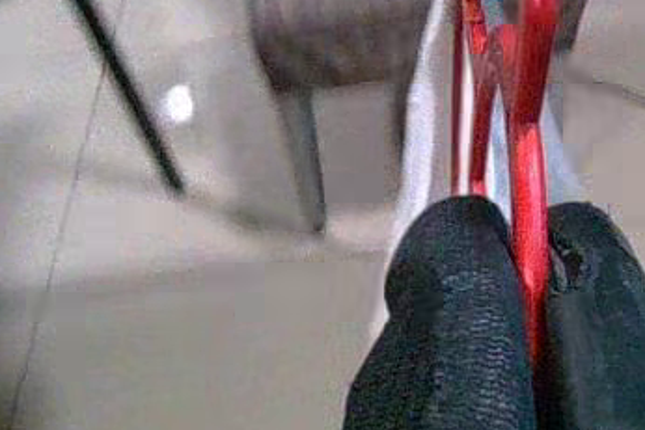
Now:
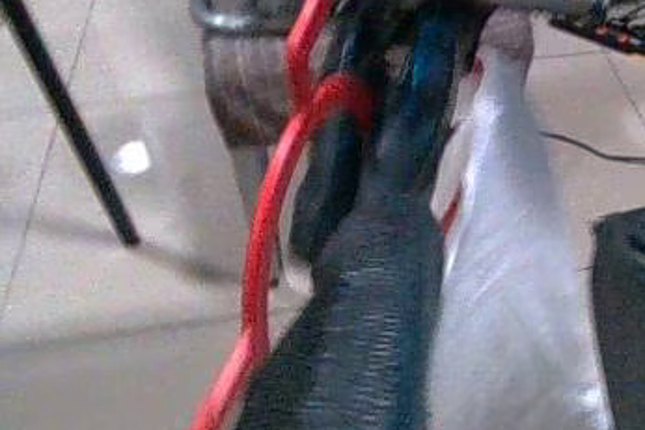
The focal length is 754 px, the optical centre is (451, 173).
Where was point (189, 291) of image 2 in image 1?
[235, 239]
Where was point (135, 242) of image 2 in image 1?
[181, 188]
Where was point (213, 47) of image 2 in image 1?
out of view
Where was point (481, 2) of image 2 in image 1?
moved
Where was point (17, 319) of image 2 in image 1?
[69, 262]
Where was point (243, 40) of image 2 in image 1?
out of view
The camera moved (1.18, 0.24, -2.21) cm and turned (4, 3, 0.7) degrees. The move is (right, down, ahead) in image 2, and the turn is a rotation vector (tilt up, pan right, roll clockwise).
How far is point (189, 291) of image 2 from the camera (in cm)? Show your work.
Match in image 1: (235, 239)
Lens distortion: small
With the camera's turn undone = (235, 239) rotated by (-4, -3, -0.7) degrees = (191, 297)
Disparity in y = 297 - 291 = 6 px, too small to triangulate
Depth ≈ 111.6 cm
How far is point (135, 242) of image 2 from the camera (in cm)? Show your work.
Match in image 1: (181, 188)
Lens distortion: small
With the camera's turn undone = (181, 188) rotated by (-4, -3, -0.7) degrees = (135, 245)
Disparity in y = 245 - 242 = 3 px, too small to triangulate
Depth ≈ 117.2 cm
